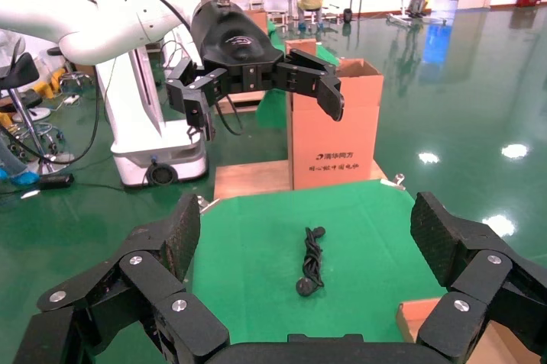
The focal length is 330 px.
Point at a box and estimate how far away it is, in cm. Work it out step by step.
Pixel: (330, 144)
Endpoints: (288, 125), (377, 122)
Size in pixels = sqrt((377 - 288)^2 + (125 - 122)^2) = 89 px
True size: about 41.0 cm
Distance from the camera = focal length * true size / size in pixels = 330 * 41.0 / 89 = 152.0 cm
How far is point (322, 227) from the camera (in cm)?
82.3
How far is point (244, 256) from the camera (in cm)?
77.0
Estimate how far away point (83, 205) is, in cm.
199.0
